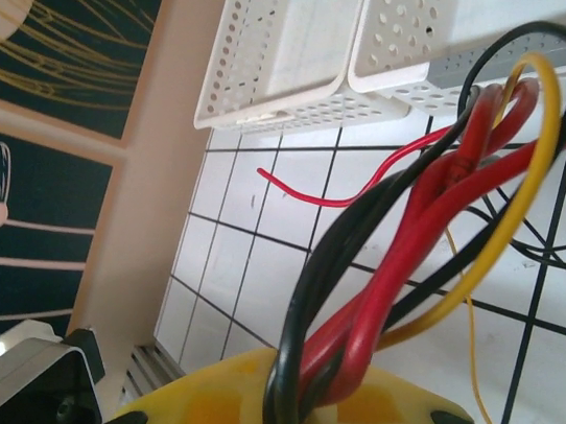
Given pixel 119,316 and pixel 263,230, the farther one from the lens is pixel 119,316.
The distance between the lens and pixel 282,263 is 42 centimeters.
Looking through the camera, pixel 105,67 is about 63 centimeters away.
From where the picture was taken, pixel 265,37 is about 52 centimeters away.
Pixel 303,36 is at a depth of 49 centimeters.
